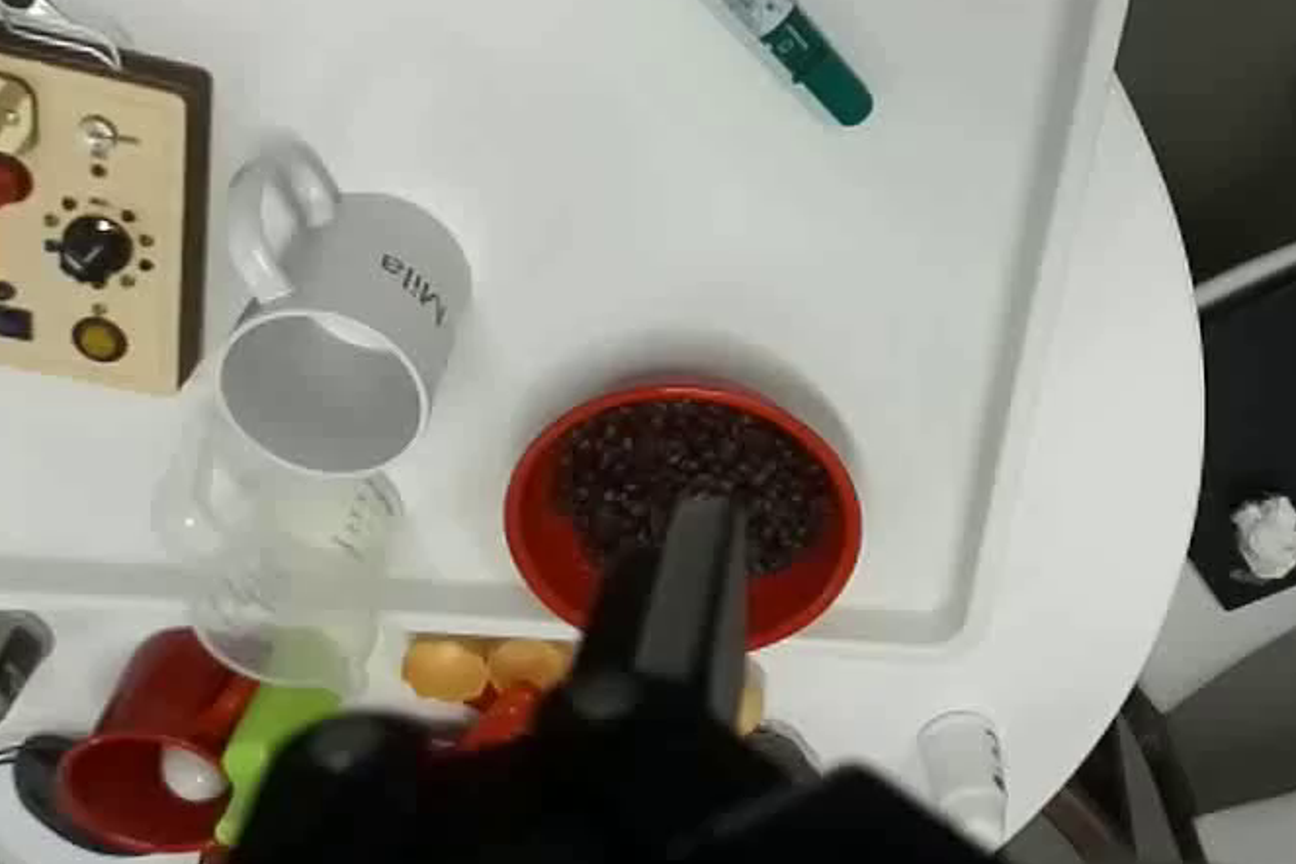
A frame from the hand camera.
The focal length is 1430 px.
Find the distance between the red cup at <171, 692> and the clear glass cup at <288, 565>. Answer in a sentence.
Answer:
The direct distance between the red cup at <171, 692> and the clear glass cup at <288, 565> works out to 15.0 cm.
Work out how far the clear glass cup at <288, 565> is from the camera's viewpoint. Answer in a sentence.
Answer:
The clear glass cup at <288, 565> sits 61.3 cm from the camera.
